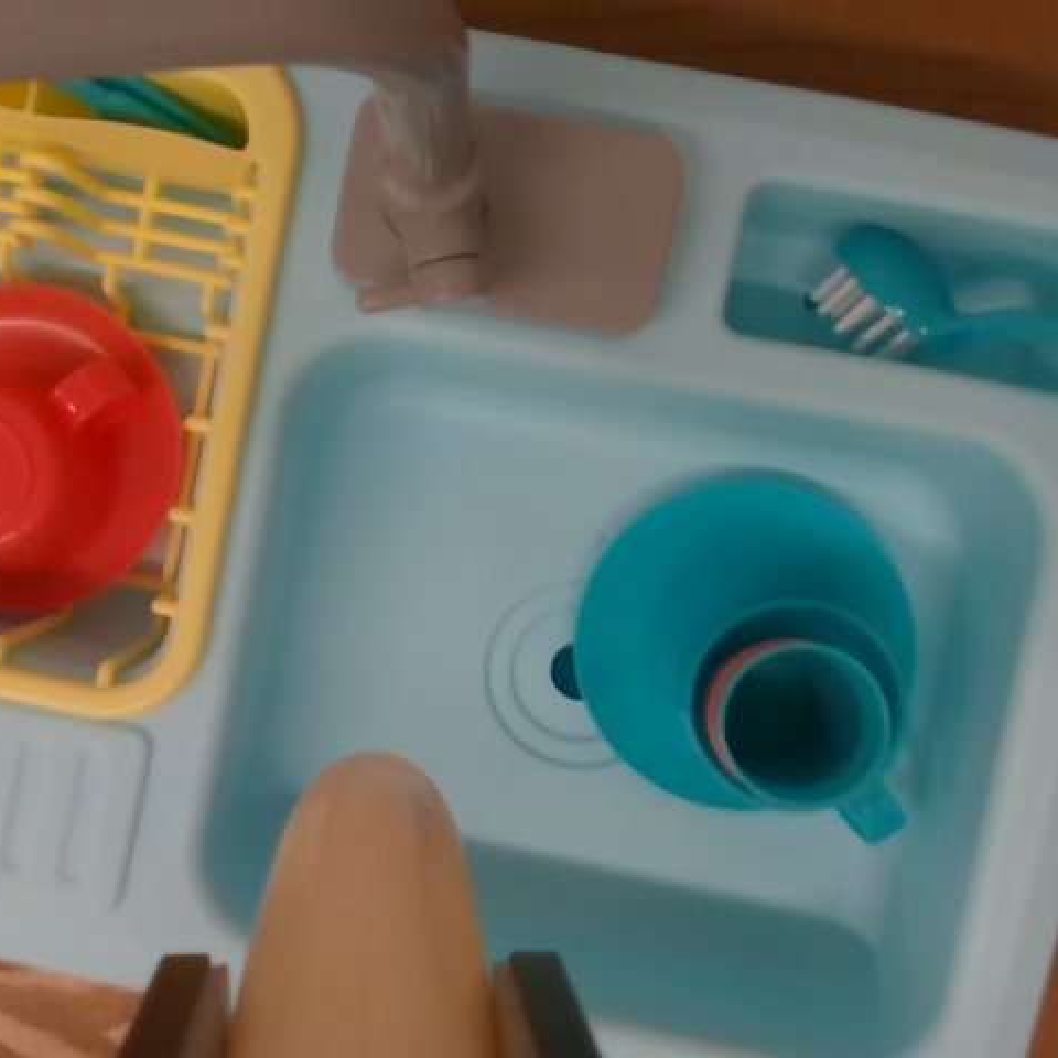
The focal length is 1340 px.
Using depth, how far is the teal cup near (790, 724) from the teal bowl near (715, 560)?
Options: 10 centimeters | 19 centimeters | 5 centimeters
5 centimeters
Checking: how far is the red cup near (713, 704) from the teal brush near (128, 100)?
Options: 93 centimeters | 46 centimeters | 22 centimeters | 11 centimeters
22 centimeters
